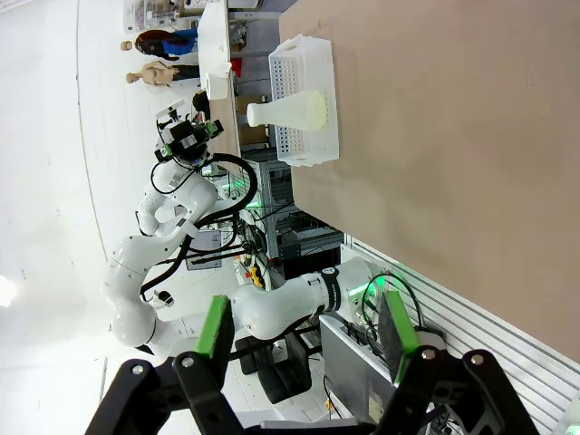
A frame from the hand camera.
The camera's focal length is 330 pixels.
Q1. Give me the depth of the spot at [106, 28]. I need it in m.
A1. approx. 3.484 meters

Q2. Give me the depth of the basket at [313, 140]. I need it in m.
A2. approx. 0.678 meters

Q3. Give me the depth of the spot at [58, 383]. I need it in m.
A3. approx. 2.998 meters

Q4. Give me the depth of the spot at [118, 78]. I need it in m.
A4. approx. 3.731 meters

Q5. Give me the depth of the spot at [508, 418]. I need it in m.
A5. approx. 0.069 meters

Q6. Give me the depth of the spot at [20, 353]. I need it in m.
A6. approx. 3.365 meters

